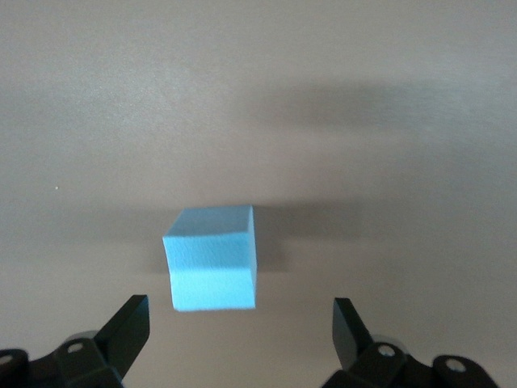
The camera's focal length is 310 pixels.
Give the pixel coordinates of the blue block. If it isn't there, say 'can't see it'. column 212, row 258
